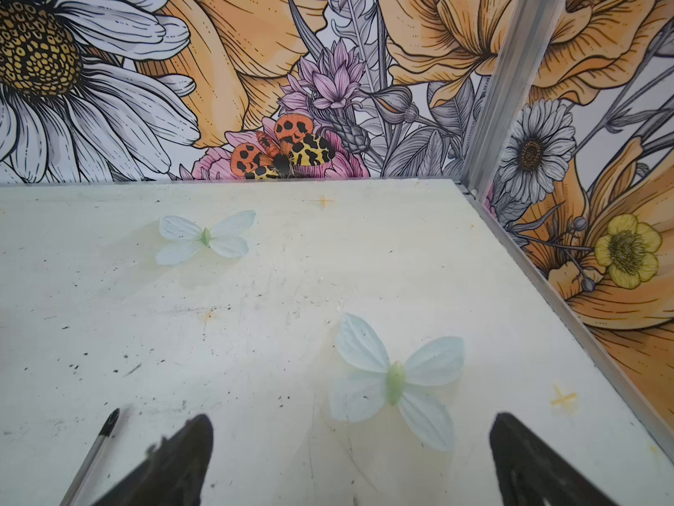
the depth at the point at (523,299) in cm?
25.9 cm.
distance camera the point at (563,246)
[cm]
31.9 cm.
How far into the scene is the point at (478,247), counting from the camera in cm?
31.1 cm.
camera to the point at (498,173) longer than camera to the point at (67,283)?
Yes.
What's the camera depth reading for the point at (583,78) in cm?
29.2 cm.
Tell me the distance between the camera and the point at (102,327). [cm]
23.3 cm.
